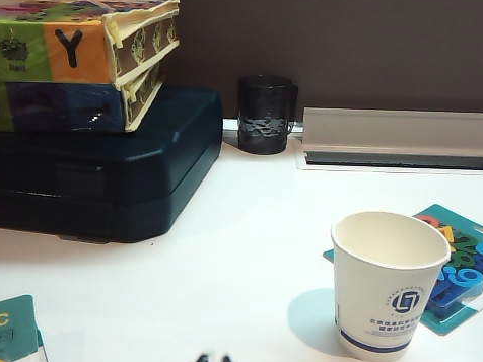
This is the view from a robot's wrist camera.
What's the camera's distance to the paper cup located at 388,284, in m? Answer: 0.281
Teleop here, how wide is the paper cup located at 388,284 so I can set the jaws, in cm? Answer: 6.4
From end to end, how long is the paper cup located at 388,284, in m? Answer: 0.100
